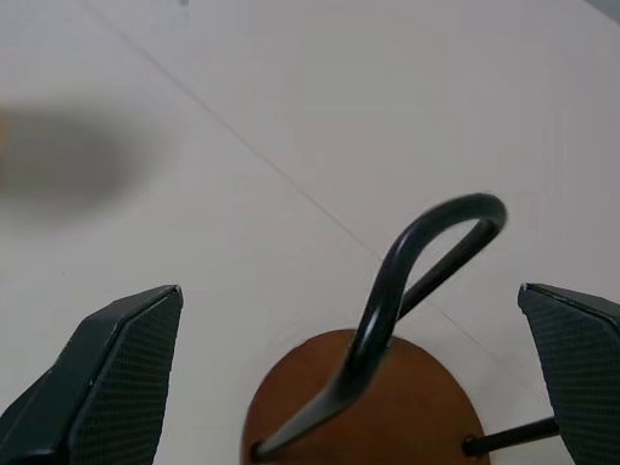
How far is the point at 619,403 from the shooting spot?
0.071 metres

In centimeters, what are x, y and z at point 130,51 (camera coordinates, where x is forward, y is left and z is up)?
(30.3, 11.2, 11.3)

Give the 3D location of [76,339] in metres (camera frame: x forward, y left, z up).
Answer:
(0.072, 0.036, -0.016)

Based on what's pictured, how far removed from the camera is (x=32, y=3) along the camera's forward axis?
0.991 ft

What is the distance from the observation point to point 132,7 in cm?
32.6

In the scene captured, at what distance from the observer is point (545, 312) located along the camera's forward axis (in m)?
0.095

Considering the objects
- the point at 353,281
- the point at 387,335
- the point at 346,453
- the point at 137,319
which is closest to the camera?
the point at 137,319

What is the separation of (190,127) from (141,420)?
0.755ft

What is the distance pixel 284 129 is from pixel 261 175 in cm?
4.2

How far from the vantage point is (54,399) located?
61 millimetres

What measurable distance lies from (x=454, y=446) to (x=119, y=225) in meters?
0.189

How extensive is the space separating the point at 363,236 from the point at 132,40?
194 millimetres

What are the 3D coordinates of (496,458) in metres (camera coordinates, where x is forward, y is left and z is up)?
(0.221, -0.087, -0.105)

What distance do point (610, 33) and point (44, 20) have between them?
0.510m

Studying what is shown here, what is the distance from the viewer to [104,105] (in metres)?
0.274

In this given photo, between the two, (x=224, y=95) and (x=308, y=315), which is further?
(x=224, y=95)

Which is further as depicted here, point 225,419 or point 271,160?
point 271,160

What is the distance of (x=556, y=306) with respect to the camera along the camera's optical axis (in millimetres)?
90

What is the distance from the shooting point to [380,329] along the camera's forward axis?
0.102 metres

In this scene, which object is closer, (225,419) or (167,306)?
(167,306)

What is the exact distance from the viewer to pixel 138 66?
0.977 feet

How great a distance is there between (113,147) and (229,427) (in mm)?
159

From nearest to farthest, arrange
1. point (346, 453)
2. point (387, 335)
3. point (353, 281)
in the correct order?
1. point (387, 335)
2. point (346, 453)
3. point (353, 281)
